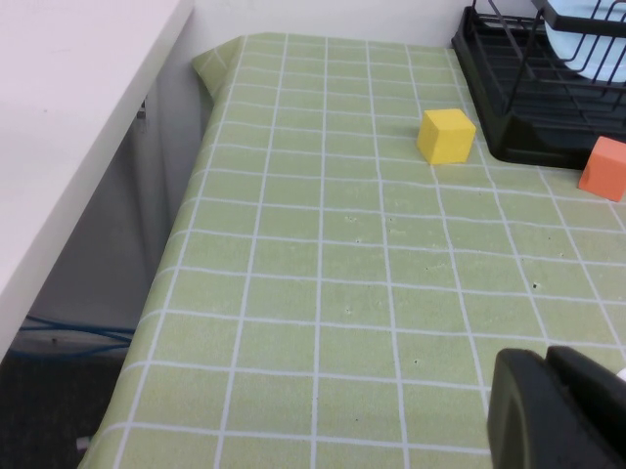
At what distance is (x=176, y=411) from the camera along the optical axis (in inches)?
12.58

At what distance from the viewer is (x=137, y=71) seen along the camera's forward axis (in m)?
0.559

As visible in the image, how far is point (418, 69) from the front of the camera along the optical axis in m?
0.707

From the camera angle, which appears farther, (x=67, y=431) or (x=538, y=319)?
(x=67, y=431)

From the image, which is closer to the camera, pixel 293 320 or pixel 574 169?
pixel 293 320

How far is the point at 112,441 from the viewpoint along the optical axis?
1.003 feet

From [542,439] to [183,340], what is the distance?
0.302 meters

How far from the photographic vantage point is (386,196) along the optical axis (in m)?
0.495

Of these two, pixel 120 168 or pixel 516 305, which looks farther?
pixel 120 168

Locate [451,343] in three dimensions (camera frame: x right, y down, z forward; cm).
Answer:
(8.9, 6.4, 37.2)

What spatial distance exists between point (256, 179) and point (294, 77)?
0.216 m

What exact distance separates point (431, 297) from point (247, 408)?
151mm

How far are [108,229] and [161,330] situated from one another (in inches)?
26.77

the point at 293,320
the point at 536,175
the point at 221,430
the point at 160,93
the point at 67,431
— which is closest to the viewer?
the point at 221,430

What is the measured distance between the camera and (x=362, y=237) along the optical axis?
44.9 cm

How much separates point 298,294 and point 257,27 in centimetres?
50.2

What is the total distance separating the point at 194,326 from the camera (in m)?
0.368

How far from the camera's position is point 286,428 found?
0.316 meters

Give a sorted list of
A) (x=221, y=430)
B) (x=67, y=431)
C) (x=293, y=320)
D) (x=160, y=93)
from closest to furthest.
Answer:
(x=221, y=430)
(x=293, y=320)
(x=160, y=93)
(x=67, y=431)

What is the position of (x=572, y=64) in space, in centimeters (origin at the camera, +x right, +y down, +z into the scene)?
(29.4, -19.9, 66.9)

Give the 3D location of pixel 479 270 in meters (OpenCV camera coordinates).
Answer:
(0.123, 0.020, 0.429)

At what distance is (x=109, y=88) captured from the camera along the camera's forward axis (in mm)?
527

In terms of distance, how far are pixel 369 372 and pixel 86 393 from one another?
40.96 inches
